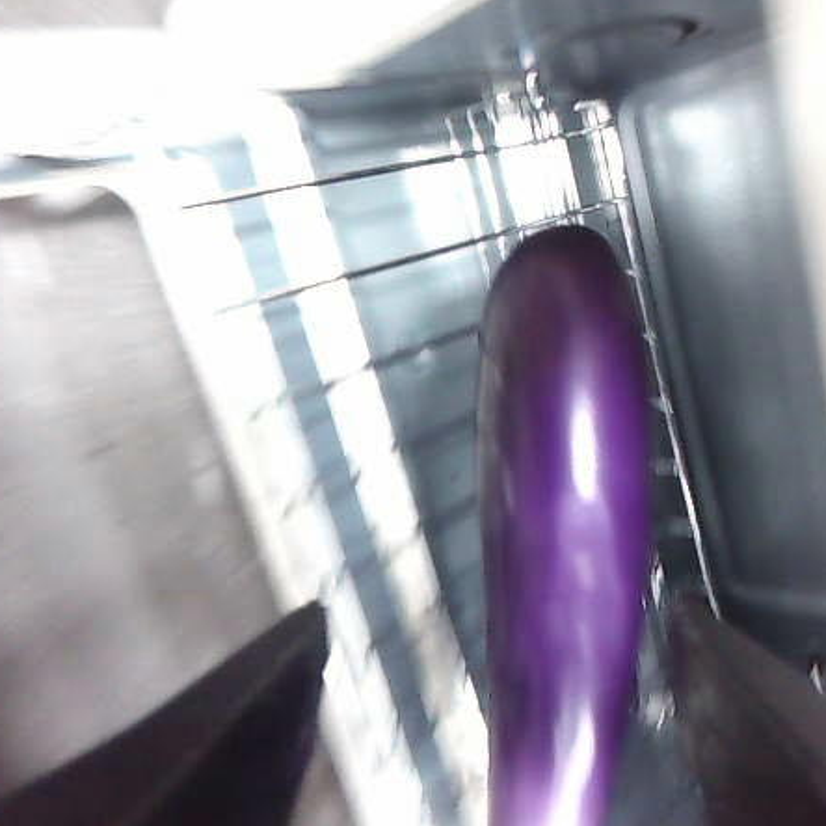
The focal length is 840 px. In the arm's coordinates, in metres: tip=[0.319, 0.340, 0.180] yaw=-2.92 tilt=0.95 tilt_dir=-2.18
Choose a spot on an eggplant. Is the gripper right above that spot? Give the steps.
Eggplant: pixel (564, 387)
Where the gripper would land: (76, 609)
Error right in the picture ≈ 0.049 m
Error up in the picture ≈ 0.050 m
Picture right, in the arm's axes = (cos(yaw), sin(yaw)) = (cos(-2.92), sin(-2.92)) = (-0.976, -0.220)
Picture up, in the arm's axes = (-sin(yaw), cos(yaw)) = (0.220, -0.976)
Move = error right * picture right + error up * picture up = 0.049 * (-0.976, -0.220) + 0.050 * (0.220, -0.976) = (-0.037, -0.060) m
Goal = tip + move = (0.319, 0.340) + (-0.037, -0.060) = (0.282, 0.280) m
Length of the move = sqrt((-0.037)^2 + (-0.060)^2) = 0.070 m
Lined up (within 0.02 m)? 0.070 >= 0.02, so no
